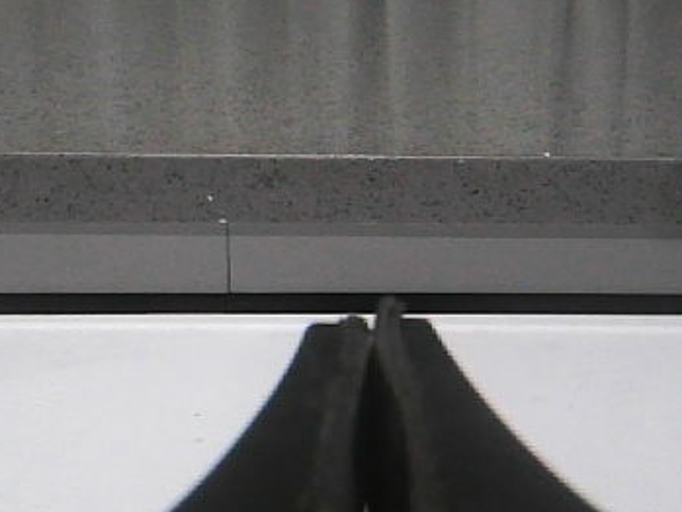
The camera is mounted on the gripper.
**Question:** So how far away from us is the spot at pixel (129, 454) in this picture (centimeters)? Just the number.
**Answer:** 44

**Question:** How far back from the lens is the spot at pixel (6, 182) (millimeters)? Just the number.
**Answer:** 515

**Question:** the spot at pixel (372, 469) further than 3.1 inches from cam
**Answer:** Yes.

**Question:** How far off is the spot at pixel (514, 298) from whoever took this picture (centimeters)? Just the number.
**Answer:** 57

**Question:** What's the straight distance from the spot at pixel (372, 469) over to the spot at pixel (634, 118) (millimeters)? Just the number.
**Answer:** 504

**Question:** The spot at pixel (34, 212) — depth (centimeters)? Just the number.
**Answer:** 52

